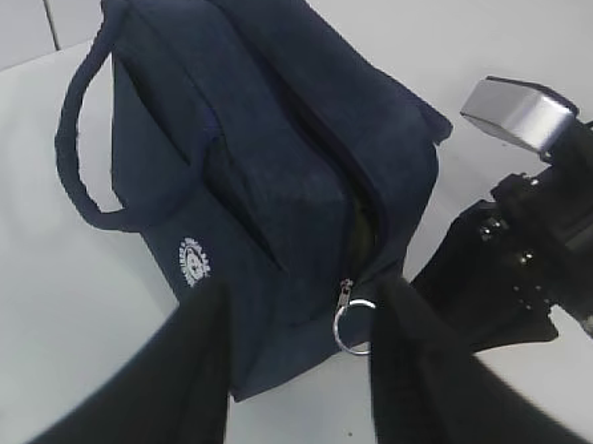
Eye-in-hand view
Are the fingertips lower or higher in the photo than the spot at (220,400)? higher
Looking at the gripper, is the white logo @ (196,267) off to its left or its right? left
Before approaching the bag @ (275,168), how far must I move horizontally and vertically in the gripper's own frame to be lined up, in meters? left 0.010 and down 0.040
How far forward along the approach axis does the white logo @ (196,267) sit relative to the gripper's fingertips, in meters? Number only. 0.213
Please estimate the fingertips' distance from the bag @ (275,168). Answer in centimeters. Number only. 18.3
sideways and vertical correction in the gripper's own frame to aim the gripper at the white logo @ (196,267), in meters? left 0.055 and down 0.114
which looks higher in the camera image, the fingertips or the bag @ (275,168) the bag @ (275,168)
